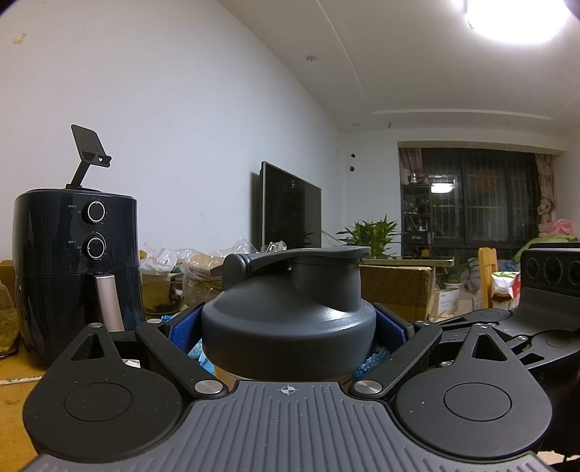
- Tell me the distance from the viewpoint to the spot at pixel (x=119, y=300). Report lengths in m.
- approximately 0.401 meters
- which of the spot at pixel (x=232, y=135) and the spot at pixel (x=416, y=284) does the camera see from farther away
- the spot at pixel (x=232, y=135)
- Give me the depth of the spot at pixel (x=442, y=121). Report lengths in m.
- approximately 2.608 meters
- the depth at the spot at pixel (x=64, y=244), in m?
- approximately 0.307 meters
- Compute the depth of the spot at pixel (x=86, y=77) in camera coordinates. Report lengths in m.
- approximately 0.604 meters
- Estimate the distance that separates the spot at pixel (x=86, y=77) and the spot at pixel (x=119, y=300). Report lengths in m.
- approximately 0.821 meters
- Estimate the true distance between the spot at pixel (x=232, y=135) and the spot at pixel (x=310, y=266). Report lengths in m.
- approximately 1.462 meters
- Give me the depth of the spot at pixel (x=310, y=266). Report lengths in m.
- approximately 0.108 meters
